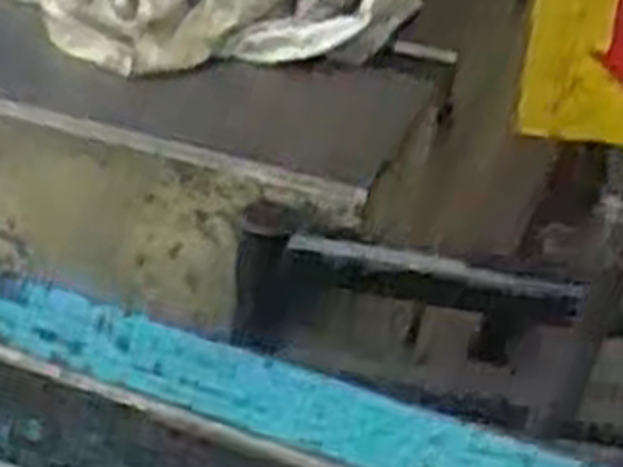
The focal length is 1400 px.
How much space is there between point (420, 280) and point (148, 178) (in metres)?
0.12

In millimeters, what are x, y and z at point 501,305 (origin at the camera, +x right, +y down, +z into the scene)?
(73, 28, 561)

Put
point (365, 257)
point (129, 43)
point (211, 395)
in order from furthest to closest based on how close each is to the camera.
point (129, 43)
point (365, 257)
point (211, 395)

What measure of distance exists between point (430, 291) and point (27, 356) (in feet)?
0.71

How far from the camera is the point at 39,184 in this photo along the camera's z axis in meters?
0.61

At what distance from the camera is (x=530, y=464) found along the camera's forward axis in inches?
14.20

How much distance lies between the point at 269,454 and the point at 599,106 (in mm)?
151

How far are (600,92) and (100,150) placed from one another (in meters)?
0.23

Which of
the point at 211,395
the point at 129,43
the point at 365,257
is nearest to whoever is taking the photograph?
the point at 211,395

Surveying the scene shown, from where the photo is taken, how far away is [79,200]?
60.9 cm

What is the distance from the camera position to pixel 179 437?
0.38m

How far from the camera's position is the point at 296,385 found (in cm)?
37.5

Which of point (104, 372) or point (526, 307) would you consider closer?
point (104, 372)

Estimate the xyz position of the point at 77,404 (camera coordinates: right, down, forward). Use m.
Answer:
(-0.064, 0.047, 0.384)

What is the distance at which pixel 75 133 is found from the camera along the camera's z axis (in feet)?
1.94

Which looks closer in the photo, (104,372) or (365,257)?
(104,372)

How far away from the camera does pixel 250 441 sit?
0.37 metres

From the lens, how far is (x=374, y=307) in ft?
1.91

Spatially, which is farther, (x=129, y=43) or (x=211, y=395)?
(x=129, y=43)

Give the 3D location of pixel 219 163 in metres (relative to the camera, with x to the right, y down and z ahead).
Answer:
(-0.038, -0.029, 0.574)

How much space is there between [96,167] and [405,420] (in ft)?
0.86

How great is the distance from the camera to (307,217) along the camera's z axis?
0.57 metres
